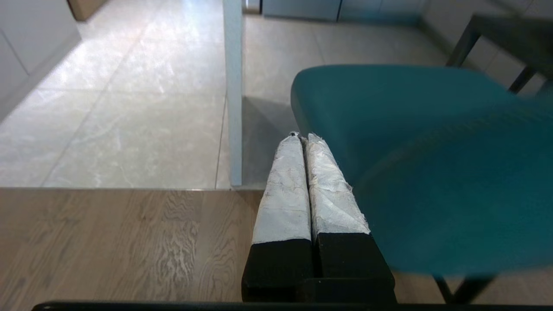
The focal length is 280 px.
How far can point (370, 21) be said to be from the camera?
2.50 m

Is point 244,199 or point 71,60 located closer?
point 244,199

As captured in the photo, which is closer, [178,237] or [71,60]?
[178,237]

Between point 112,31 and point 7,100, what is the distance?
926mm

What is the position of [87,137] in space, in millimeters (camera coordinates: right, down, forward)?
(-825, -93, 1207)

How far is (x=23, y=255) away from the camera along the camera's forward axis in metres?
0.85

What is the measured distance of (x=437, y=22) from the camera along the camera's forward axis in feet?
7.31

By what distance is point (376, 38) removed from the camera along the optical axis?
2.27m

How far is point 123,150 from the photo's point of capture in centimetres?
117.8

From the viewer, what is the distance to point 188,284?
2.780ft

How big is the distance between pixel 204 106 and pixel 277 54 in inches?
28.82

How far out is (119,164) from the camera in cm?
112.4

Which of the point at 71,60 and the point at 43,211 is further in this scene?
the point at 71,60

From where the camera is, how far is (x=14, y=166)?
107.4 centimetres

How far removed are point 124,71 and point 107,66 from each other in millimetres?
120

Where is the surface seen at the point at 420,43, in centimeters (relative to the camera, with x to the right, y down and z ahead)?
(116.8, -94.3, 228.5)

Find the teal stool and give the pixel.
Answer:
[410, 142]

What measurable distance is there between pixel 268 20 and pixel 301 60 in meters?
0.66
